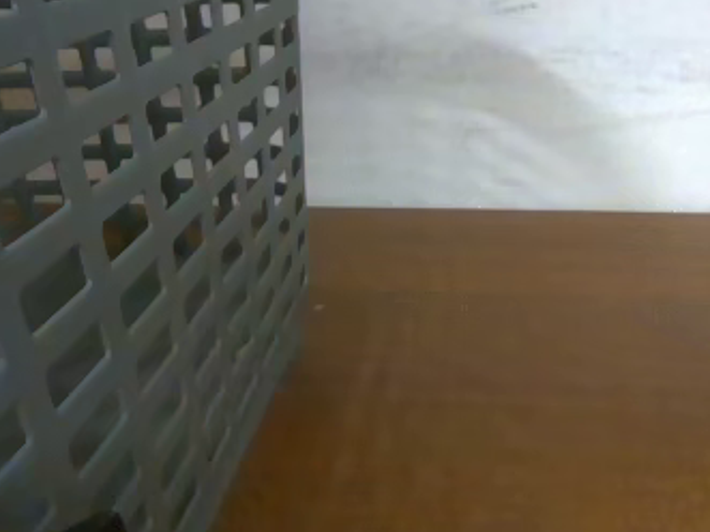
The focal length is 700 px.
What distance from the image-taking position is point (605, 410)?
37.1cm

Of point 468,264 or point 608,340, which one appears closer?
point 608,340

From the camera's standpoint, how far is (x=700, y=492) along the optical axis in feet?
1.014

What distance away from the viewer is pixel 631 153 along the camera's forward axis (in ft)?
1.902

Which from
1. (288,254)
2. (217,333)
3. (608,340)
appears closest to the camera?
(217,333)

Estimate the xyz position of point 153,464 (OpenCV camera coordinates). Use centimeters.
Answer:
(-6.7, 6.8, 24.8)

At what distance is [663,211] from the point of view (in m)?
0.594

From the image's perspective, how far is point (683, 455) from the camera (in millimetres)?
332

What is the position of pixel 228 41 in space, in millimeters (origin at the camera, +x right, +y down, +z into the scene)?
(-47, -87, 288)

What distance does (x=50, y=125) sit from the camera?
18.0cm

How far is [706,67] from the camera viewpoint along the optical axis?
1.741 feet

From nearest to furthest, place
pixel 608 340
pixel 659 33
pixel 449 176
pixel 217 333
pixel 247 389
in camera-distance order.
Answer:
pixel 217 333 < pixel 247 389 < pixel 608 340 < pixel 659 33 < pixel 449 176

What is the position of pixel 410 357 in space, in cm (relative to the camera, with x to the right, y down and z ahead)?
(3.6, 5.8, 44.1)

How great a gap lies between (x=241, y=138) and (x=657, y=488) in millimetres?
252

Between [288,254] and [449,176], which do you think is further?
[449,176]

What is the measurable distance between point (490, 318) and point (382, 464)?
0.497 feet

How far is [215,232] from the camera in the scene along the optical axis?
28.8 centimetres

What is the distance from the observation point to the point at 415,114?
0.617 metres

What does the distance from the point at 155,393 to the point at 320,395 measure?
18.1 centimetres

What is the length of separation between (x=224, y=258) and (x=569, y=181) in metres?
0.396

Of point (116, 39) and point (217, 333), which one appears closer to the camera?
point (116, 39)

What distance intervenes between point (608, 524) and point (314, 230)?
39.1 cm

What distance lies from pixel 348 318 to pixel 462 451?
0.159 m
